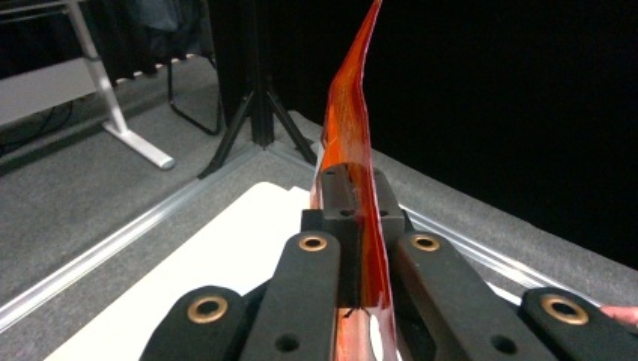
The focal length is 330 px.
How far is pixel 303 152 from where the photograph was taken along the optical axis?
1.527 m

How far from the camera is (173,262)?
447 millimetres

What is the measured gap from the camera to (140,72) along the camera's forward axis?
6.870 ft

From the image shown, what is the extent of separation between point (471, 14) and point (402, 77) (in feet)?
1.011

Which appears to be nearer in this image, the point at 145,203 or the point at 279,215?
the point at 279,215

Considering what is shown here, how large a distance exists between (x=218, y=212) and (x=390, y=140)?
2.559ft

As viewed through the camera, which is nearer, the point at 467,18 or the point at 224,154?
the point at 467,18

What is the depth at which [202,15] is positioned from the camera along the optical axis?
1.321 metres

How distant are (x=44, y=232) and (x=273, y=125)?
99.4cm

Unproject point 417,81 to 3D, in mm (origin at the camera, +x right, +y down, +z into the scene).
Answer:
(360, -363, 1194)

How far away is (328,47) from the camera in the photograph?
1325 mm

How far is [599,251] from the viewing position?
1146 mm

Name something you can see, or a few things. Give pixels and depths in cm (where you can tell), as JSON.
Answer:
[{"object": "pouch", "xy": [351, 128]}, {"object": "white desk leg", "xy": [113, 97], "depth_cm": 148.7}]

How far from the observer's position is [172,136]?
1660mm

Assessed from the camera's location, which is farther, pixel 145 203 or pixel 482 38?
pixel 145 203

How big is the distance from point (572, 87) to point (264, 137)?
3.955 feet

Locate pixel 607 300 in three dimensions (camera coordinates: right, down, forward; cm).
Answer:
(97.3, 40.3, 109.6)

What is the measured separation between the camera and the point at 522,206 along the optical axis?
4.009ft
